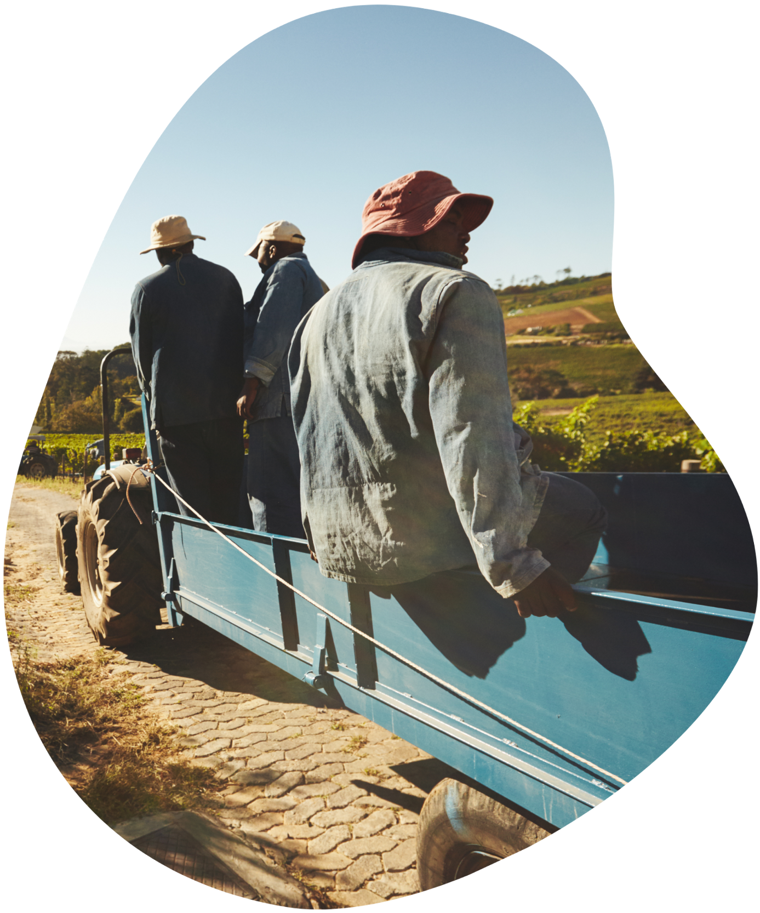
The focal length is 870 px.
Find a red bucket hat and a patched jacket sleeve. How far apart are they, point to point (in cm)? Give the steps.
Red bucket hat: pixel (417, 206), depth: about 187.3 cm
Patched jacket sleeve: pixel (483, 437), depth: about 166.5 cm
Gap across the image: about 51.1 cm
Depth gap = 187.3 - 166.5 = 20.8 cm
Total distance = sqrt(gap across the image^2 + depth gap^2) = sqrt(51.1^2 + 20.8^2) = 55.2 cm
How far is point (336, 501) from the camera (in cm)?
198.4
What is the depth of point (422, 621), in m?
1.84
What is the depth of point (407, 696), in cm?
192.3
